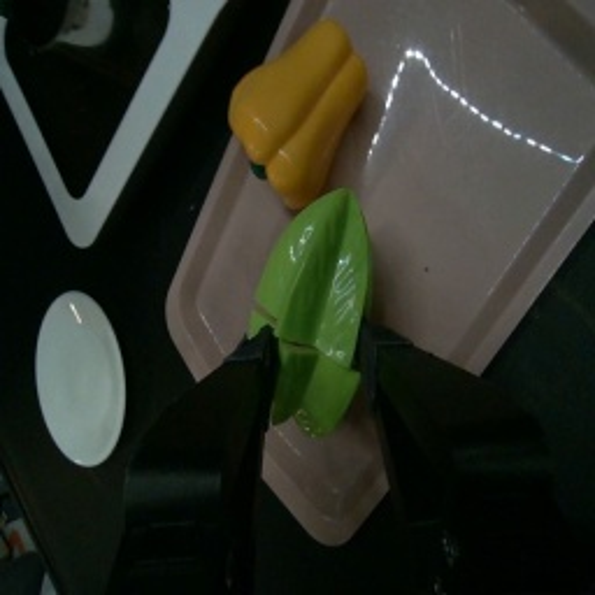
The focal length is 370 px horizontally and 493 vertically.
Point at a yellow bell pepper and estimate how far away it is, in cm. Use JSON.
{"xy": [289, 115], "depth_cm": 14.7}
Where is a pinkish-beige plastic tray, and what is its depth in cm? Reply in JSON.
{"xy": [468, 154], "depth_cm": 15.7}
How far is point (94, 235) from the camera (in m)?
0.218
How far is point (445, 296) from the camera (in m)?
0.164
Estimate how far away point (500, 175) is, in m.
0.152
